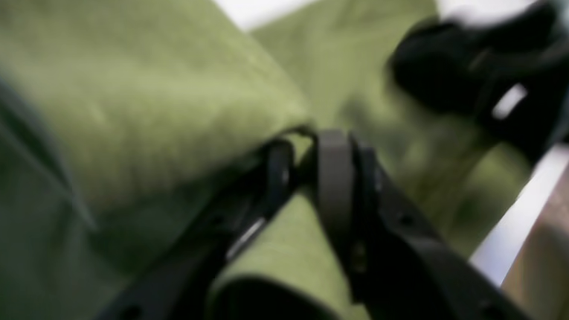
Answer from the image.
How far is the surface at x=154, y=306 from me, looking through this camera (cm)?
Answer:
About 6.4 centimeters from the camera.
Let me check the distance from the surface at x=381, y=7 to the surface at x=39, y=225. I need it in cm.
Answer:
Roughly 26.5 centimeters.
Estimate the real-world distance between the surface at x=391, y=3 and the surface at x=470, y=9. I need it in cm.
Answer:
Somewhere around 12.0 centimeters.
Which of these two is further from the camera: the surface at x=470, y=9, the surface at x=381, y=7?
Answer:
The surface at x=470, y=9 is farther.
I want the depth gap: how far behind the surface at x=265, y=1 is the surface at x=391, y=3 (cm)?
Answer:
My estimate is 6.1 centimeters.
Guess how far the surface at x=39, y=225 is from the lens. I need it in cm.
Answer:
Its depth is about 14.3 centimeters.
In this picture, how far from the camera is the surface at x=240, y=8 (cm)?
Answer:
Roughly 23.9 centimeters from the viewpoint.
